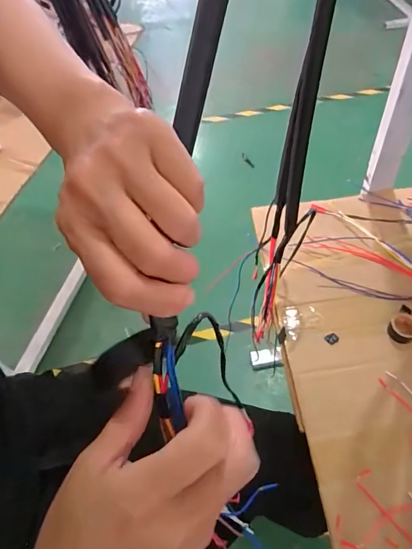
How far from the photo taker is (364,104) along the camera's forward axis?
185.8cm

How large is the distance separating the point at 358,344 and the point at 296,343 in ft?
0.27

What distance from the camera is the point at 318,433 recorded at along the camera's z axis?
402 mm

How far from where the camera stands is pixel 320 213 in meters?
0.63

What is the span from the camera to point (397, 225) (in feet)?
1.95

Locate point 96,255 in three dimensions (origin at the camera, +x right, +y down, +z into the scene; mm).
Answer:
(-49, -7, 181)

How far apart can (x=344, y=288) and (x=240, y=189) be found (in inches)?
47.58

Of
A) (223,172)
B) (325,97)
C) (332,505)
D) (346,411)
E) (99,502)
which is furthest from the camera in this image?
(325,97)

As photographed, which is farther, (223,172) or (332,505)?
(223,172)

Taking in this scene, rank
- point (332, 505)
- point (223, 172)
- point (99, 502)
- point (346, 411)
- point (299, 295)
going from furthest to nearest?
point (223, 172)
point (299, 295)
point (346, 411)
point (332, 505)
point (99, 502)

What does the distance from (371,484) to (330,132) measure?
1863 millimetres

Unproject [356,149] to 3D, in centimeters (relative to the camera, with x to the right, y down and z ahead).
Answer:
(76.3, -61.6, 186.5)

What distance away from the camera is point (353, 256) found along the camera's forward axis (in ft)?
1.81

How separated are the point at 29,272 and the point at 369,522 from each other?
1.12 m

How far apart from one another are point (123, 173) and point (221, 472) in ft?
0.49

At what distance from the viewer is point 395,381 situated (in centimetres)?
42.9

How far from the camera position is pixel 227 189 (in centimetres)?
167.2

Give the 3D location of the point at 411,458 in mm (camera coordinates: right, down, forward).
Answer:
(231, 207, 370)

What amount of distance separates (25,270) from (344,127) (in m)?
1.59

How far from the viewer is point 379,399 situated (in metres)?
0.42

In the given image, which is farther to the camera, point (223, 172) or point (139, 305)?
point (223, 172)

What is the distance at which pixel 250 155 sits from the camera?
1.72m

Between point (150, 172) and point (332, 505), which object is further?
point (332, 505)
